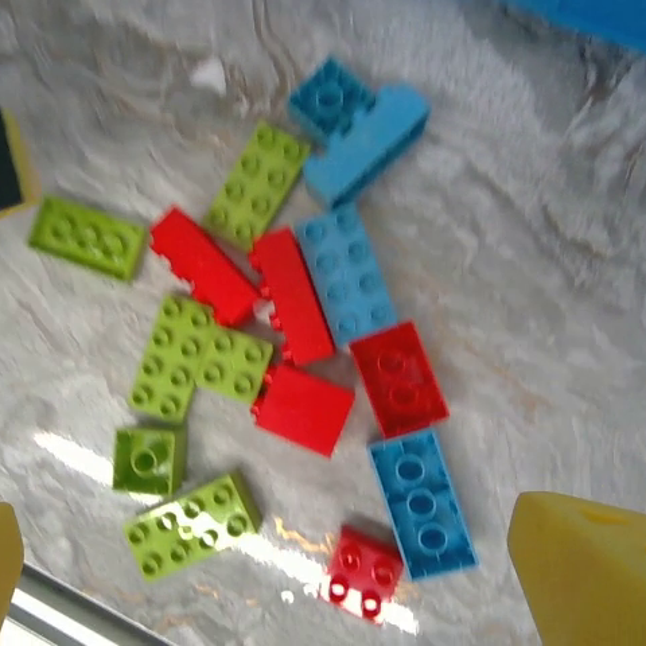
If a robot that mixes up left and right were told to grab the one on the right in this view, which of the light blue lego seen at (432, 534) or the lime brick seen at (171, 537) would it grab?
1) the lime brick
2) the light blue lego
1)
Would packing the lime brick seen at (171, 537) away shrink the tally of items left of the gripper in the camera's view?
1) no
2) yes
2)
If a banner gradually covered the image from the bottom up, which of the lime brick seen at (171, 537) or the light-blue plastic brick seen at (384, 131) would be hidden first?
1) the light-blue plastic brick
2) the lime brick
2)
Hit the light blue lego seen at (432, 534) sideways toward the farthest side edge of the frame. Which way is that, right or left?
1) left
2) right
1)
With y measured downward from the top of the image, whose center has the lower y number, the light blue lego seen at (432, 534) or the light-blue plastic brick seen at (384, 131)?
1) the light-blue plastic brick
2) the light blue lego
1)
